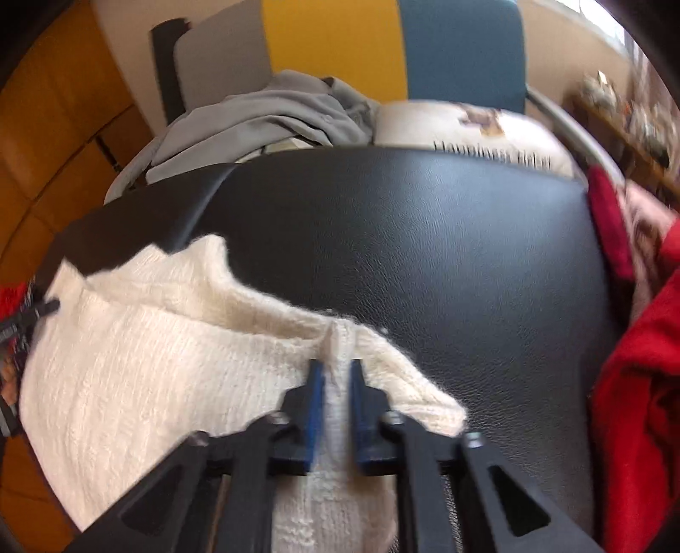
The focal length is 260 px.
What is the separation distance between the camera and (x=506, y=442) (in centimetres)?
11.6

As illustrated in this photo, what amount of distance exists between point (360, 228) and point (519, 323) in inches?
5.83

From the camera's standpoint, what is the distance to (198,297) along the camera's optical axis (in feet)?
0.546

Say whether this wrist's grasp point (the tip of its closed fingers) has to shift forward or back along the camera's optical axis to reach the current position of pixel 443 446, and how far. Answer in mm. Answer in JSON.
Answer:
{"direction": "back", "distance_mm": 64}

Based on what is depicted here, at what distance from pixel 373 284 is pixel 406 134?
1.498 ft

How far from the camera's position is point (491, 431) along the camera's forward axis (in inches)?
4.79

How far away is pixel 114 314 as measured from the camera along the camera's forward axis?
16.3 cm

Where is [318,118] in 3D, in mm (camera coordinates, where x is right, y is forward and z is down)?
(-40, 521, -419)

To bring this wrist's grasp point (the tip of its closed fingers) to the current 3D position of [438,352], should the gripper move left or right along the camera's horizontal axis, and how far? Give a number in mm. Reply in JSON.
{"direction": "right", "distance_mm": 64}

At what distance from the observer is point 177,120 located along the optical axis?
2.220 ft

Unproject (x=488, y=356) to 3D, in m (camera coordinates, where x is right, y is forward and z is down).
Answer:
(0.099, 0.146, 0.040)

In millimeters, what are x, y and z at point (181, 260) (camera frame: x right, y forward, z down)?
(-129, 192, -29)

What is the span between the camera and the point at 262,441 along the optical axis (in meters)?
0.066

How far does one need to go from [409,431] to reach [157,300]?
0.622 feet

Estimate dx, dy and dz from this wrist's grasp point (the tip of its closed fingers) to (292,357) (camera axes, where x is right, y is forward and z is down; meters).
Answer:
(-0.024, 0.006, -0.003)

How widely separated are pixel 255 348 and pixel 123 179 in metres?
0.774

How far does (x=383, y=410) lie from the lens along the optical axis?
8.4 centimetres

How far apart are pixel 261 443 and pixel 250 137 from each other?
625mm

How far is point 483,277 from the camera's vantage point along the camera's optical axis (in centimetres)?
17.6

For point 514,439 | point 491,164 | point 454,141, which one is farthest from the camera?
point 454,141

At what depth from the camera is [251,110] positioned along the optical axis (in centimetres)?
50.9

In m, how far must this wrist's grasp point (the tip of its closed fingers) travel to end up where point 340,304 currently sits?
0.060

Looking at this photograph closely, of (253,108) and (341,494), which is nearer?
(341,494)

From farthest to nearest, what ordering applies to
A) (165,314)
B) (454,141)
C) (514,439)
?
(454,141) > (165,314) > (514,439)

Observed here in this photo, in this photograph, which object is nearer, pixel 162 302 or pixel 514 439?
pixel 514 439

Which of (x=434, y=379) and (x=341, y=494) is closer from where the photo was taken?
(x=341, y=494)

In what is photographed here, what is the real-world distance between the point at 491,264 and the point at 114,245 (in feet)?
1.549
